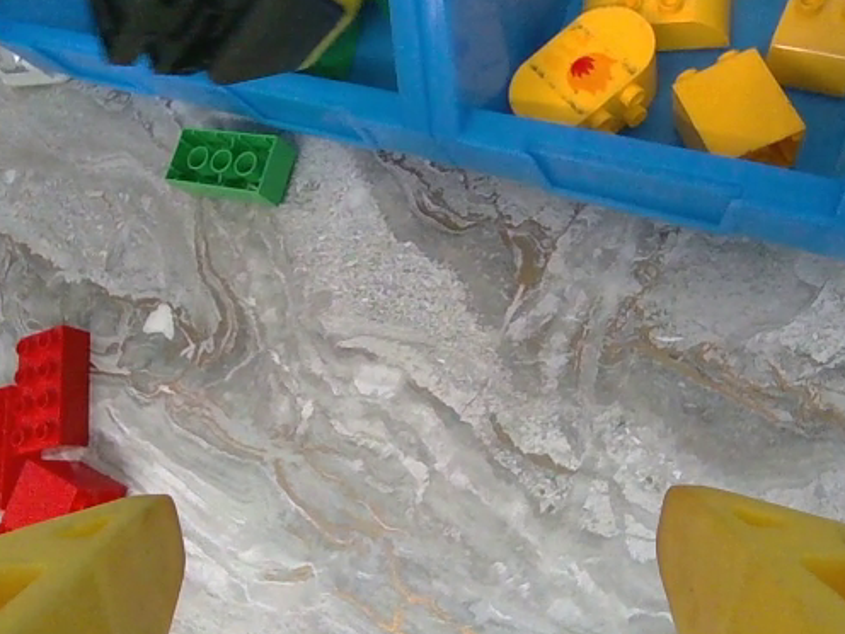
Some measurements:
quick check: the red lego @ (53, 357) left or right of the tool tip
Answer: left
How far in front of the tool tip does the red lego @ (53, 357) sit along the gripper's pointing direction, ignoring sideways offset? Report lengths in cm. Leave out the unit.
Answer: 23
